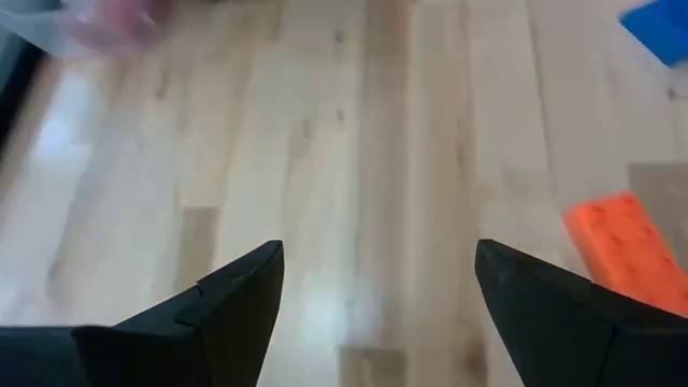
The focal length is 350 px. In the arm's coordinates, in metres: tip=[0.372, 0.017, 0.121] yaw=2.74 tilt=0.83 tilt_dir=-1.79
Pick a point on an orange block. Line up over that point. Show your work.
Orange block: pixel (625, 242)
Spot straight below the gripper: (403, 311)
Error right in the image: about 0.119 m
Error up in the image: about 0.027 m
Image right, in the arm's axes = (cos(yaw), sin(yaw)) = (cos(2.74), sin(2.74)) = (-0.920, 0.391)
Image up, in the arm's axes = (-sin(yaw), cos(yaw)) = (-0.391, -0.920)
Move = error right * image right + error up * image up = 0.119 * (-0.920, 0.391) + 0.027 * (-0.391, -0.920) = (-0.120, 0.022) m
New position = tip + move = (0.372, 0.017) + (-0.120, 0.022) = (0.252, 0.039) m
Length of the move = sqrt((-0.120)^2 + 0.022^2) = 0.122 m
Lined up to begin with (within 0.02 m)? 0.122 >= 0.02, so no
